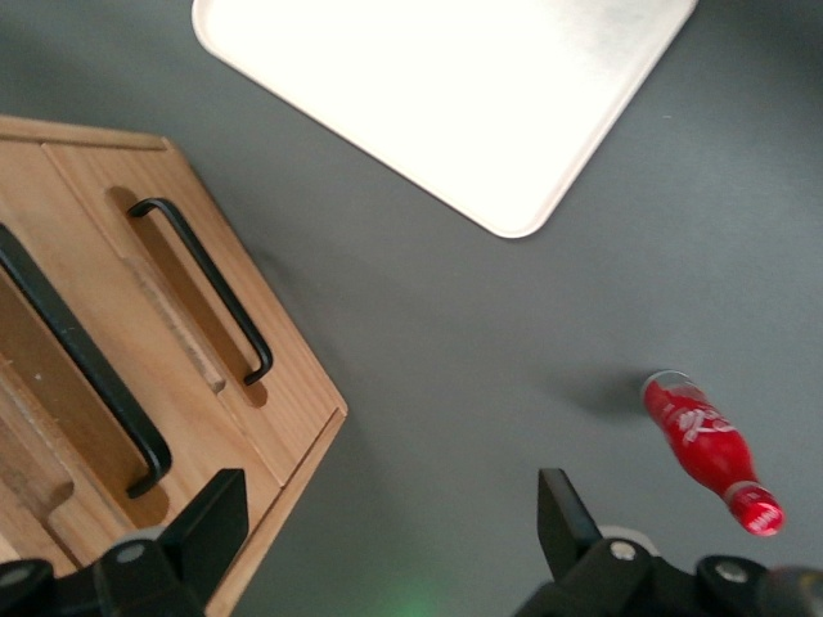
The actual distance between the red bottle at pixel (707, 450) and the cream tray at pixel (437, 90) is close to 38.0 centimeters.
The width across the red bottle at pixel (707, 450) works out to 5.1 centimeters.
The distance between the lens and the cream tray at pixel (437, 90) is 45.5 centimeters.
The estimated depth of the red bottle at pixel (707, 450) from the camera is 37.9 centimeters.
